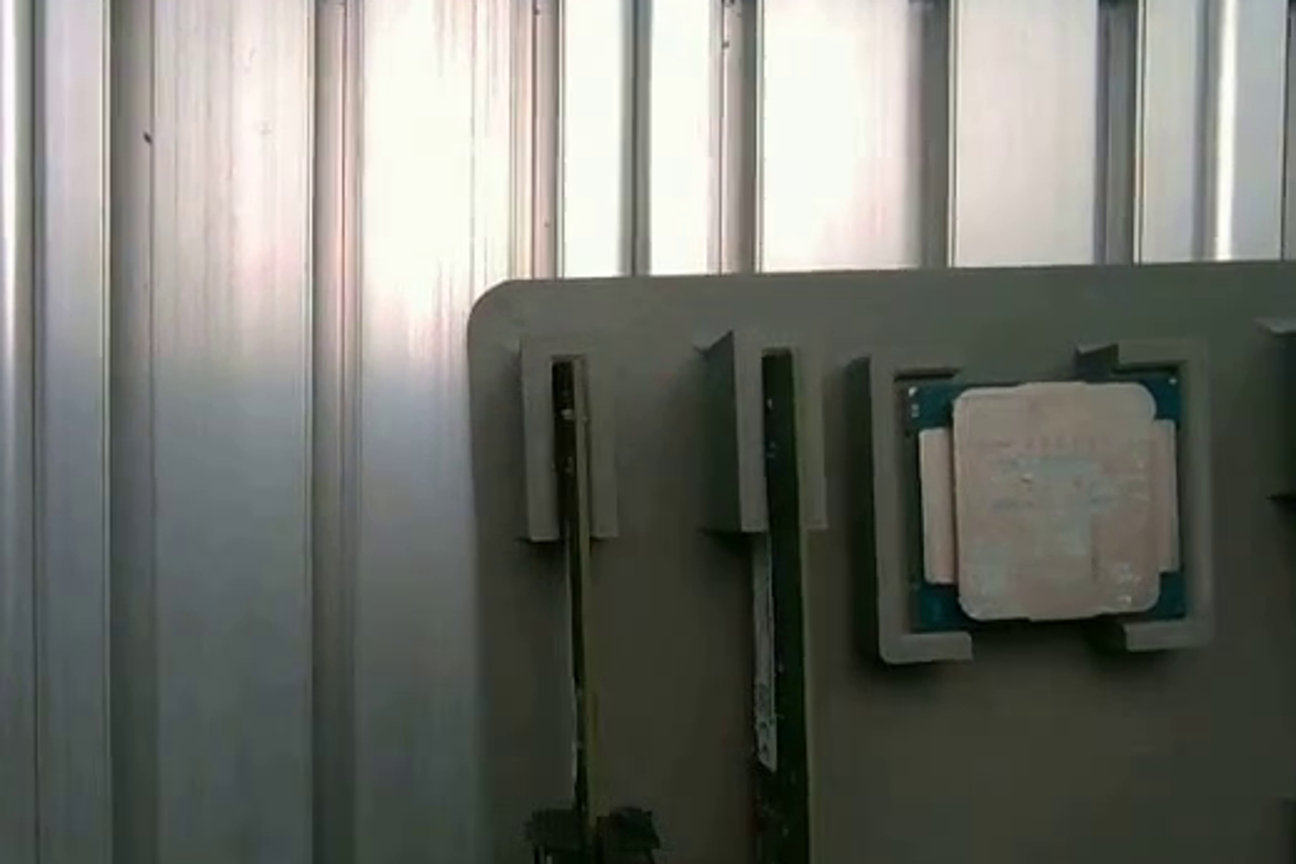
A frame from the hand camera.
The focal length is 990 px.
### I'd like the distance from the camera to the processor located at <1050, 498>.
Maybe 17.9 cm.

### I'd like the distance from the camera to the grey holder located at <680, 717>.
Maybe 18.9 cm.

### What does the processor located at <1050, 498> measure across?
roughly 4.9 cm

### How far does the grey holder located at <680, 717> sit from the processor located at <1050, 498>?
Roughly 7.9 cm.

